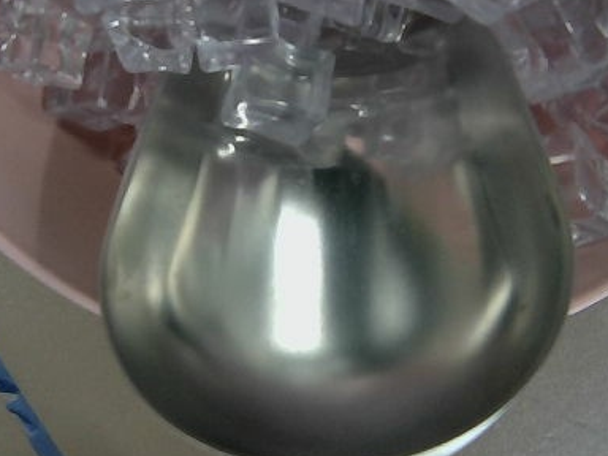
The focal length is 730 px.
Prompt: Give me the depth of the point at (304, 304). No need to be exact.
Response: It's 15 cm away.

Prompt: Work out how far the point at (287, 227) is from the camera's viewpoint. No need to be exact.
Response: Roughly 16 cm.

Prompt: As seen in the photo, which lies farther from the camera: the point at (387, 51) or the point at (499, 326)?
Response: The point at (387, 51), by depth.

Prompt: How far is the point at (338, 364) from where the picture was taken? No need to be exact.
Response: About 14 cm.

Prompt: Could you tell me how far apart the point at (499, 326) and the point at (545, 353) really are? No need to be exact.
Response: 2 cm

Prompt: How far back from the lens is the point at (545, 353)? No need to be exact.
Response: About 16 cm from the camera.

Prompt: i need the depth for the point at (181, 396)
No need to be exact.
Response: 15 cm from the camera.

